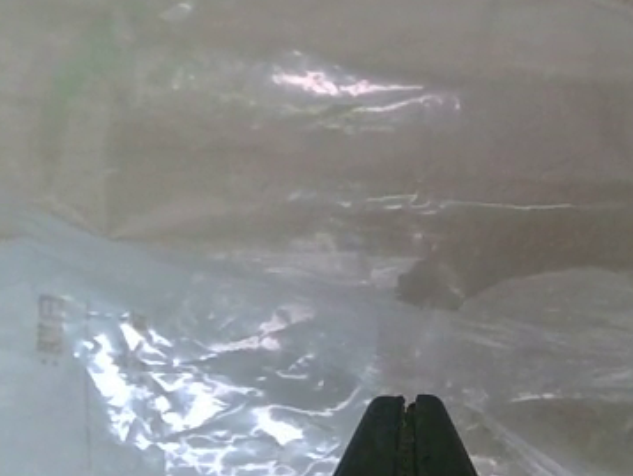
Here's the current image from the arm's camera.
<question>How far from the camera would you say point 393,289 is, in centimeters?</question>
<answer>Its depth is about 11.2cm.</answer>
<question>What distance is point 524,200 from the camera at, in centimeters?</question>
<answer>About 10.2cm.</answer>
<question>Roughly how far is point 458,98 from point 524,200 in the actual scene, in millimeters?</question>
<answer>Straight line: 18mm.</answer>
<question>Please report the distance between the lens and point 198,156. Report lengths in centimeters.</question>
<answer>I'd estimate 11.6cm.</answer>
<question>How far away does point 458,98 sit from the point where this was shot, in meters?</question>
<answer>0.102m.</answer>
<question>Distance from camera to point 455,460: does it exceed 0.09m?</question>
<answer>no</answer>
